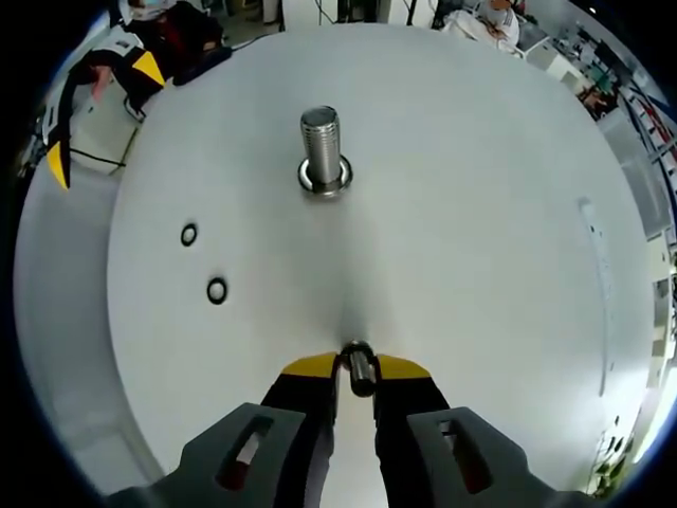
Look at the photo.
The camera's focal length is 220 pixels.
**Tell me how far into the scene the small upright bolt at 360,361 sits, measured from the camera. Answer in cm.**
10.8 cm, roughly.

**From this vantage point, how far off is the point at 401,340 in cm?**
Roughly 13.4 cm from the viewpoint.

**Does the point at 276,210 lie beyond 10 cm of the camera?**
Yes

**Can you tell how far the point at 222,200 is from the camera in cm?**
Its depth is about 15.5 cm.

**What depth would a depth sensor at the camera report for the point at 272,368 in cm?**
Maybe 12.9 cm.

**distance from camera to the point at 418,241 in cm?**
The point at 418,241 sits about 14.9 cm away.

**Check whether the distance from the camera to the point at 395,181 exceeds 40 cm.**
No

**Depth estimate for the point at 506,219, please. Answer in cm.**
The point at 506,219 sits about 15.5 cm away.

